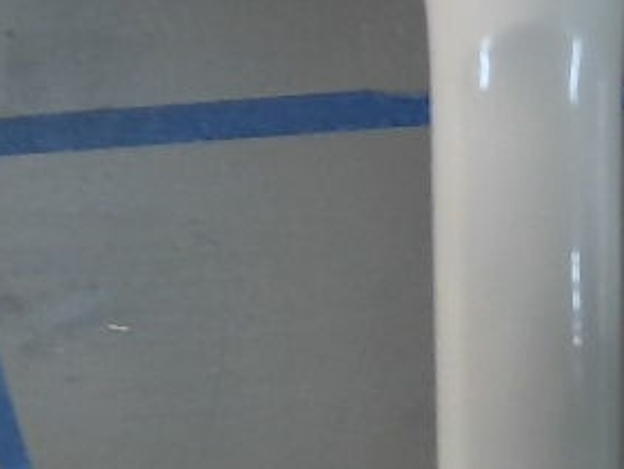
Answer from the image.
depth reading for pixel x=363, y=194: 25 cm.
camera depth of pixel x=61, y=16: 25 cm.
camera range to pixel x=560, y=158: 12 cm.
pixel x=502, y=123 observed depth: 13 cm.
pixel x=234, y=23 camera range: 24 cm.
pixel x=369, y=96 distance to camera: 24 cm.
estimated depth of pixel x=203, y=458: 30 cm.
